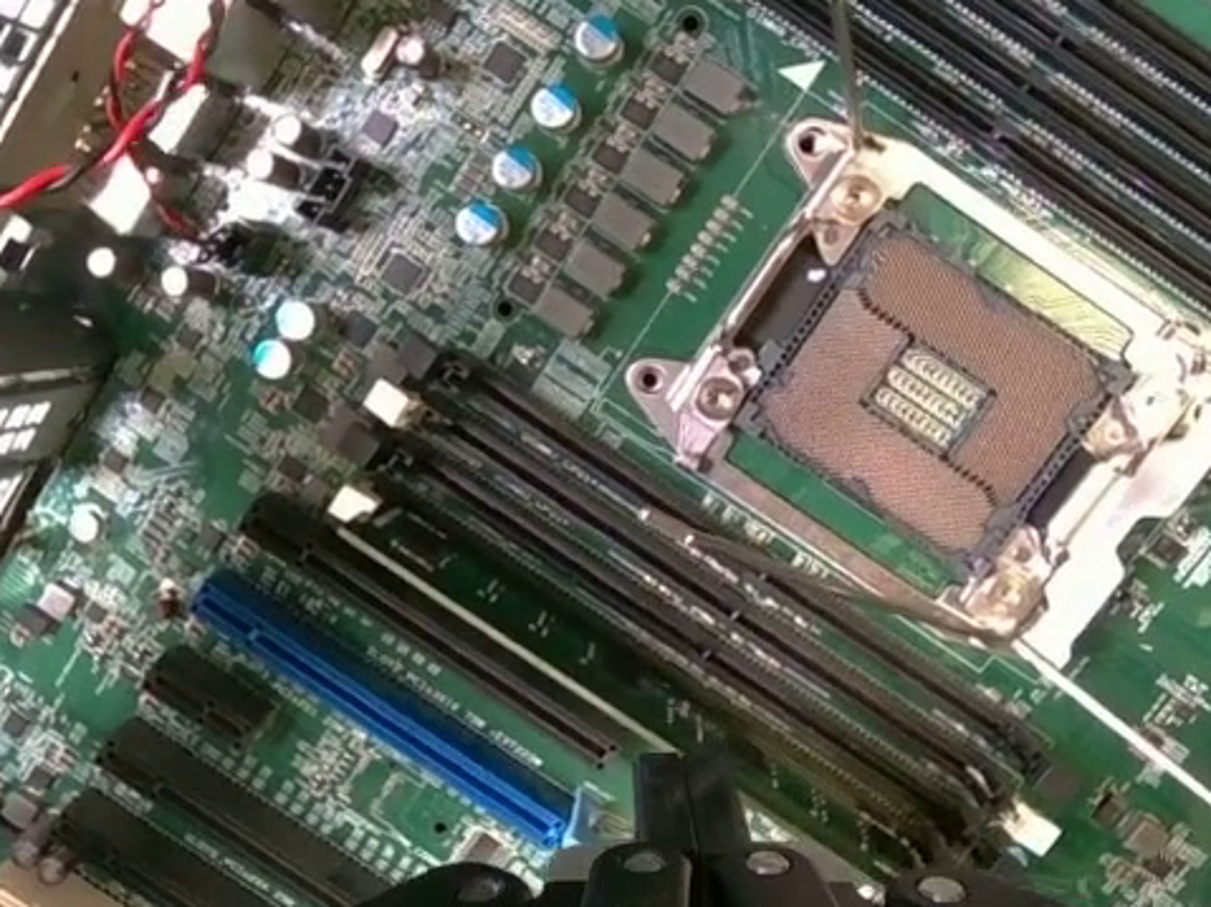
Query: What width must the gripper clear to close on the bare metal-framed processor socket?
Result: ~8.6 centimeters
Query: how far away is the bare metal-framed processor socket from the camera in this shot
Result: ~19.8 centimeters
